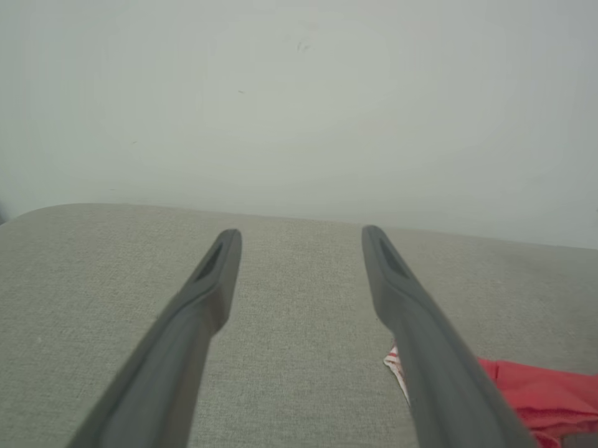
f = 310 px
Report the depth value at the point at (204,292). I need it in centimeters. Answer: Estimated at 7.8 centimeters.
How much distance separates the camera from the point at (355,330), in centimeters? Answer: About 29.3 centimeters.
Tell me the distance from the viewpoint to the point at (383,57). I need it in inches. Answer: Somewhere near 20.6 inches.
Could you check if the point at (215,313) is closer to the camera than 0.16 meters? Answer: Yes.
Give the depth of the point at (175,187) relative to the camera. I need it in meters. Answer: It's 0.667 meters away.
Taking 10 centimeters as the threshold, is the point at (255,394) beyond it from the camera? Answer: Yes.
